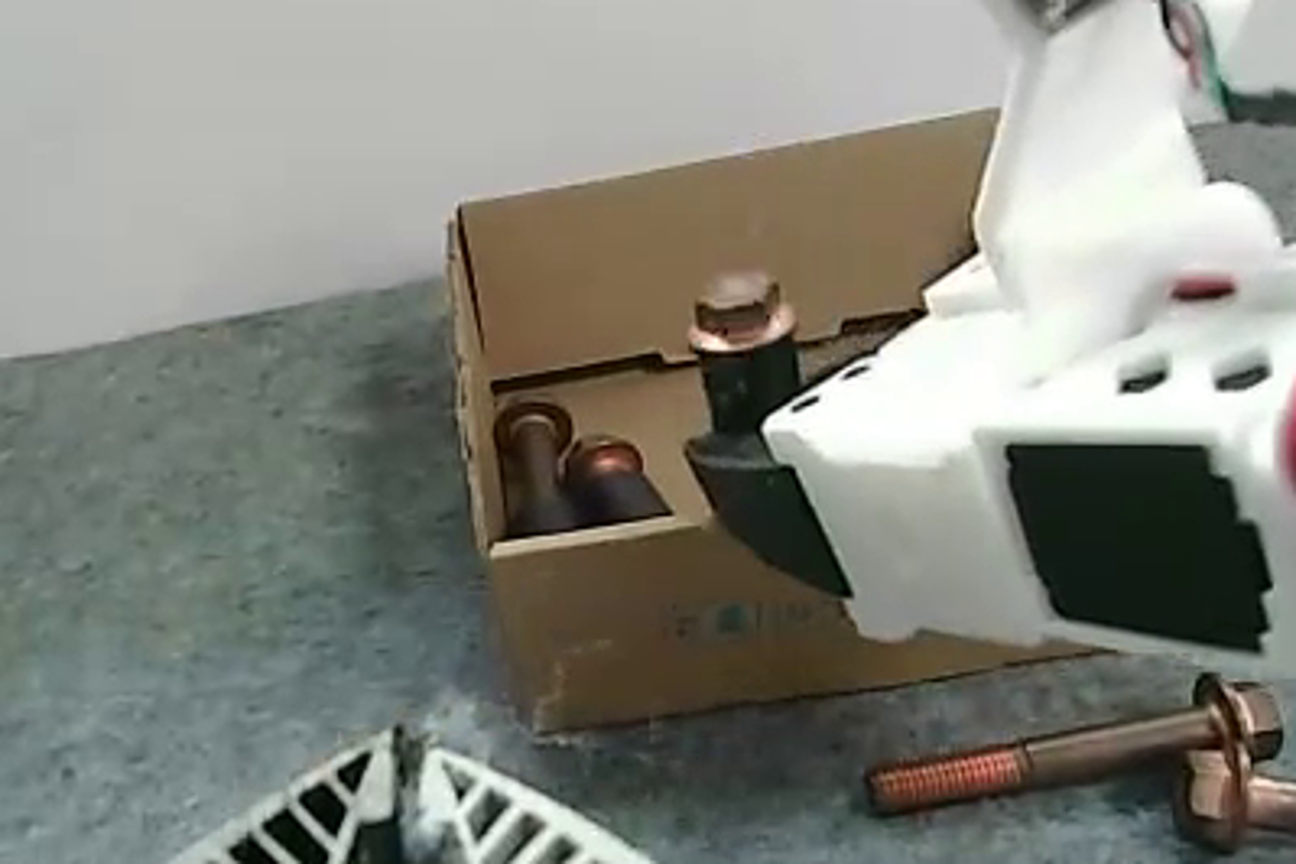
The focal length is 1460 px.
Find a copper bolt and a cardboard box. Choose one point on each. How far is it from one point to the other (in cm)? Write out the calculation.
Copper bolt: at (1232, 712), depth ≈ 27.1 cm
Cardboard box: at (635, 622), depth ≈ 29.4 cm
Gap across the image ≈ 10.9 cm
Depth gap = 29.4 - 27.1 = 2.3 cm
Straight-line distance = sqrt(gap across the image^2 + depth gap^2) = sqrt(10.9^2 + 2.3^2) = 11.1 cm
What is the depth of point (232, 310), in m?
0.48
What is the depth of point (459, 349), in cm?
34.4
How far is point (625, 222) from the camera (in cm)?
39.7
